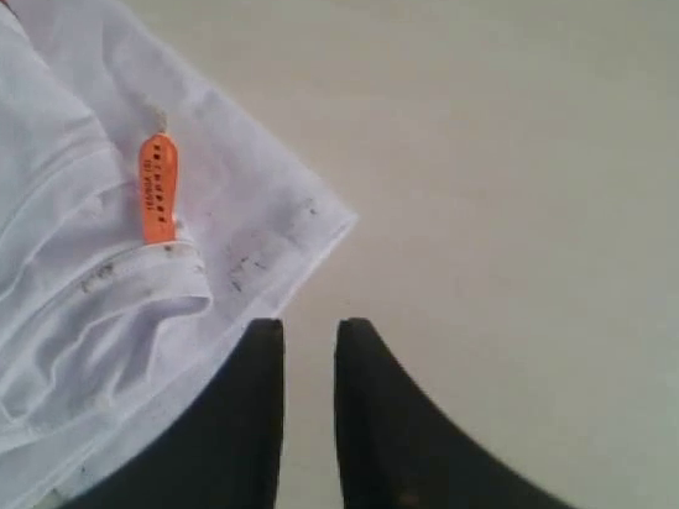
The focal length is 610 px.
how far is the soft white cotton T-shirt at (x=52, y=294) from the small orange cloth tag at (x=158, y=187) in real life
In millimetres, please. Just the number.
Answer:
67
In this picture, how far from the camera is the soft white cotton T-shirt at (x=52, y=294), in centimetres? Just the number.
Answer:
27.3
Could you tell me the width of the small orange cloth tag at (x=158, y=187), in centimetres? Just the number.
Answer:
1.7
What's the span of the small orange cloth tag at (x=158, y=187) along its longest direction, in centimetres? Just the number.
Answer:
5.4
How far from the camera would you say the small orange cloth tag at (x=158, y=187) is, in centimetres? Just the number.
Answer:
29.3
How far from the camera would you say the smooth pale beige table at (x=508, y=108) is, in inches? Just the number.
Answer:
11.9
